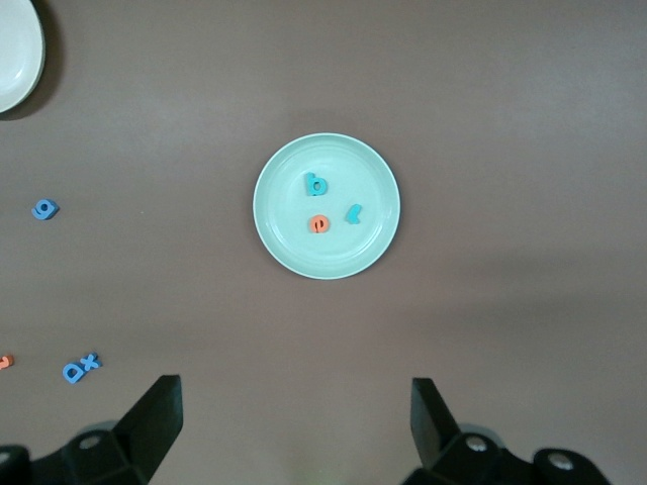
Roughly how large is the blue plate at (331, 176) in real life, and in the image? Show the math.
Physical size ≈ 19.8 cm
Opposite edges: (253, 206), (399, 206)
Size in pixels = 399 − 253 = 146 px
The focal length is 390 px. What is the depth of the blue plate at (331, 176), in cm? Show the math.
Depth = focal length × physical size / size in pixels = 390 × 19.8 / 146 = 52.9 cm
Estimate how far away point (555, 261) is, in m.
0.547
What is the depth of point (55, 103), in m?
0.550
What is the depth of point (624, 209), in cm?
53.0
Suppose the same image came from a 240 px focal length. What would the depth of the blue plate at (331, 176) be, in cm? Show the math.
Depth = focal length × physical size / size in pixels = 240 × 19.8 / 146 = 32.5 cm
